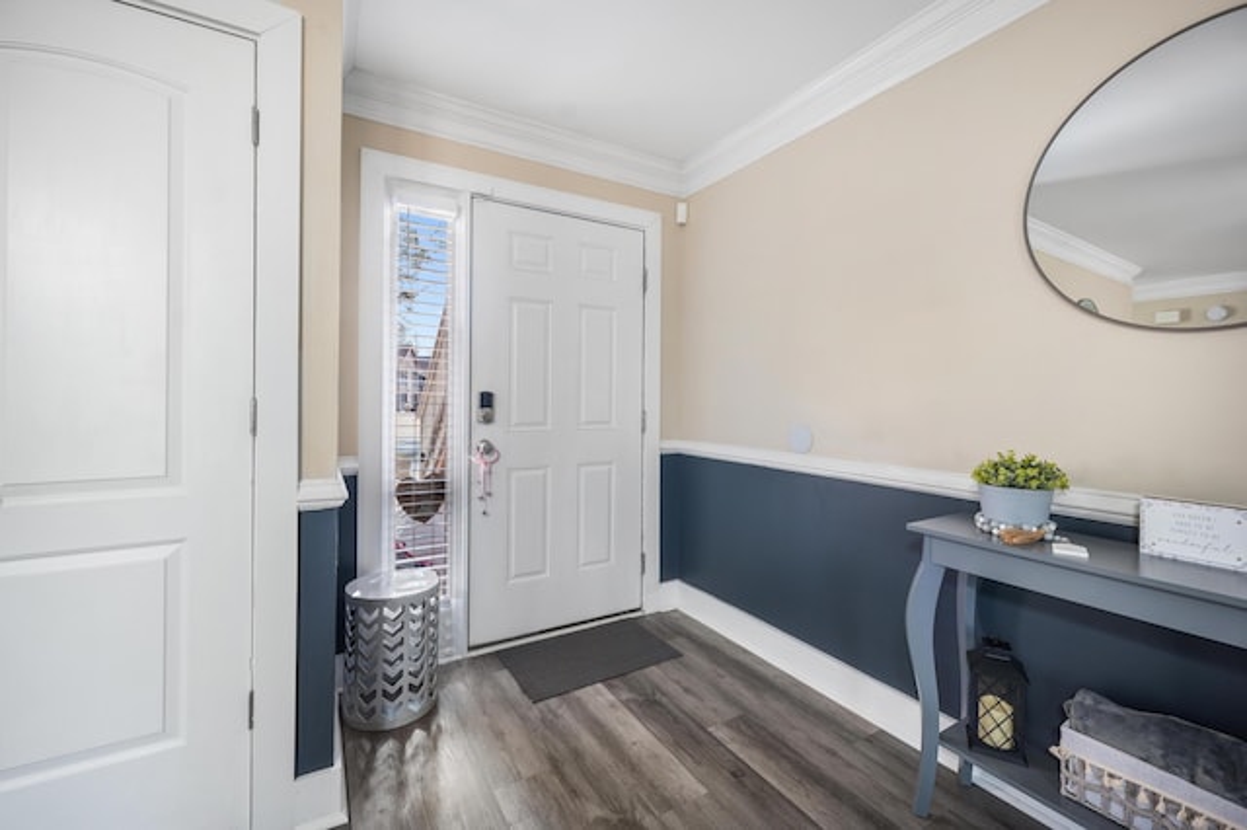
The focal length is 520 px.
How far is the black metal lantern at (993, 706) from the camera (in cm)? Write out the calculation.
Edges: (998, 639), (996, 753)
Physical size ≈ 32.9 cm
Size in pixels = sqrt((998 - 996)^2 + (753 - 639)^2) = 114 px
Depth = focal length * physical size / size in pixels = 520 * 32.9 / 114 = 150.1 cm
